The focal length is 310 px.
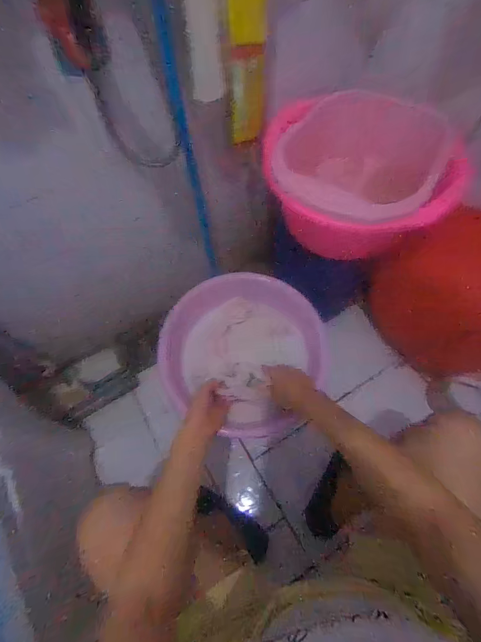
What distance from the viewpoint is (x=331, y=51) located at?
632mm

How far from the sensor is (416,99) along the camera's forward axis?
0.65 m

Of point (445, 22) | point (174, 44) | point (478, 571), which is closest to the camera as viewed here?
point (478, 571)

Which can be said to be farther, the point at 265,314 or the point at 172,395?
the point at 265,314

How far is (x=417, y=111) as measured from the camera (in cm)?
65.8

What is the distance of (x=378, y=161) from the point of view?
76.1 cm

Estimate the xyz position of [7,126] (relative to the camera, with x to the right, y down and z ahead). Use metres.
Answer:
(-0.355, -0.296, 0.478)

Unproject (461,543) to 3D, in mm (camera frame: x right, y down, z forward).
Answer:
(299, 300, 424)

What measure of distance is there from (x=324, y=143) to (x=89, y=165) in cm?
53.7

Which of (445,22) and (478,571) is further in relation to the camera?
(445,22)

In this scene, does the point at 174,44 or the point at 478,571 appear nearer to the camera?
the point at 478,571

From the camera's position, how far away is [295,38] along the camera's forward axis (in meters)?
0.61

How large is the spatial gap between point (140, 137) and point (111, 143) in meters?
0.05

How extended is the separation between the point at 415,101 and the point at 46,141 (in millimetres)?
716

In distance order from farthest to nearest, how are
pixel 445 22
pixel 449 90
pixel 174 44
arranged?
1. pixel 449 90
2. pixel 445 22
3. pixel 174 44

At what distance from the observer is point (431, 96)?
2.064ft

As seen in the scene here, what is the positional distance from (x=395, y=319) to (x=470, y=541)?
1.704ft

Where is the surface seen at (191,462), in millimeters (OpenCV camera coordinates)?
(-84, 243, 538)

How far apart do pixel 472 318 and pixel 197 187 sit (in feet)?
2.17

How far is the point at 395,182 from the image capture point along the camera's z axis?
2.521 ft

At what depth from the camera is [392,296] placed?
806mm

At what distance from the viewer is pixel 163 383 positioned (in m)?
0.65

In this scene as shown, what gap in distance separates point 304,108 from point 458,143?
33.2cm
